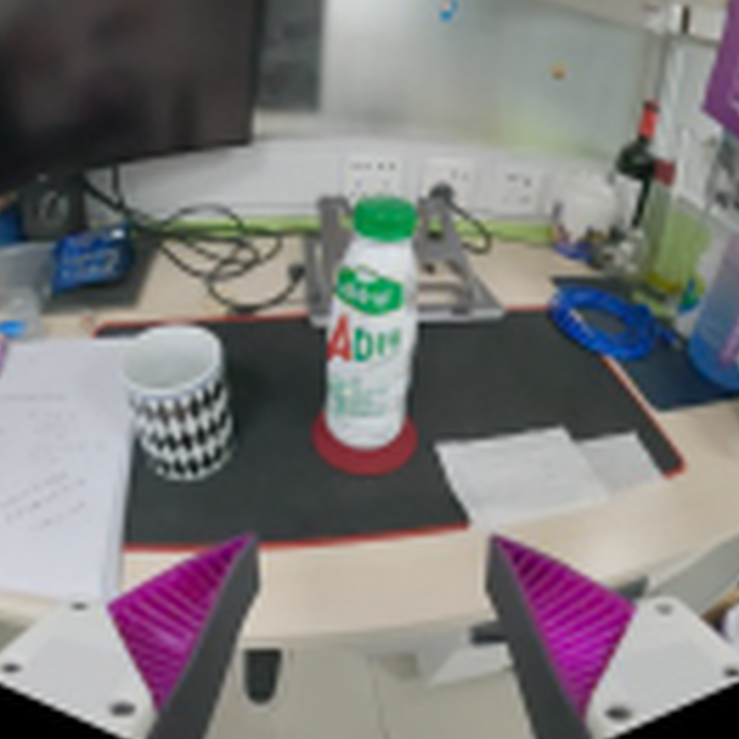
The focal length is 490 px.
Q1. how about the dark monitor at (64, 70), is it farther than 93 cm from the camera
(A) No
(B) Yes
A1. (A)

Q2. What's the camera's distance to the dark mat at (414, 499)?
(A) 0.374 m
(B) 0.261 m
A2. (A)

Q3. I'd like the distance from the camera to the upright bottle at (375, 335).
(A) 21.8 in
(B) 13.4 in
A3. (B)

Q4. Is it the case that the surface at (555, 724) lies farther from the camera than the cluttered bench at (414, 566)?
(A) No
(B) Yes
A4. (A)

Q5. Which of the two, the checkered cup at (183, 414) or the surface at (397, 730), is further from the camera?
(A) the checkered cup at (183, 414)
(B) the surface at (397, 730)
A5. (B)

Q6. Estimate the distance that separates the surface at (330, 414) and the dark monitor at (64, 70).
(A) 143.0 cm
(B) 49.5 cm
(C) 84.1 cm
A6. (B)

